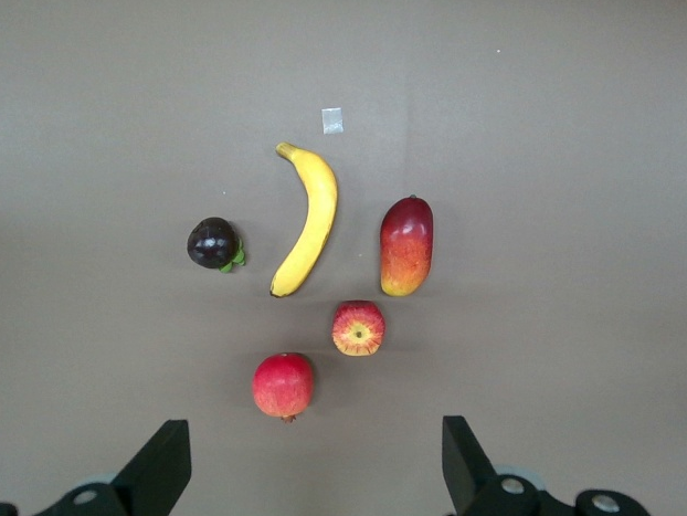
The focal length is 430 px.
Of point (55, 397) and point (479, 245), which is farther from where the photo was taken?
point (55, 397)

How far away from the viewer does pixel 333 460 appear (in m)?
0.597

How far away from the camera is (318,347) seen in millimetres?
574

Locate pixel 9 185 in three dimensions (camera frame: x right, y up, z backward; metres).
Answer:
(-0.432, 0.094, -0.553)

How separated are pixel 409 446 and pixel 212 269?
0.361 meters

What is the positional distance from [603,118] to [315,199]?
366mm

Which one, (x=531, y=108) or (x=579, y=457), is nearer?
(x=531, y=108)

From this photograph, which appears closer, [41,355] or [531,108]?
[531,108]

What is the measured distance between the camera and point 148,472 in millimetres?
117

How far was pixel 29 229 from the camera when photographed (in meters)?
0.561

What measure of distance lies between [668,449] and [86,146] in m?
0.876

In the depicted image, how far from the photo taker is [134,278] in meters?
0.567

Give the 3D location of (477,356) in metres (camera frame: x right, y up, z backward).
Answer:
(0.180, -0.132, -0.568)

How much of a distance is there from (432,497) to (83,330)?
0.540 meters

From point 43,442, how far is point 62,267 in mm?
260

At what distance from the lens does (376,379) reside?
0.578m

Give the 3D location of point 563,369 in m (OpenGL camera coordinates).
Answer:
(0.296, -0.150, -0.567)

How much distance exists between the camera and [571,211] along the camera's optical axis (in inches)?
21.15

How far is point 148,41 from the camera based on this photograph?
0.523 metres

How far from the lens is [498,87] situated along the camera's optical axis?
1.703ft

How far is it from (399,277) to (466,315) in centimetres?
12.2
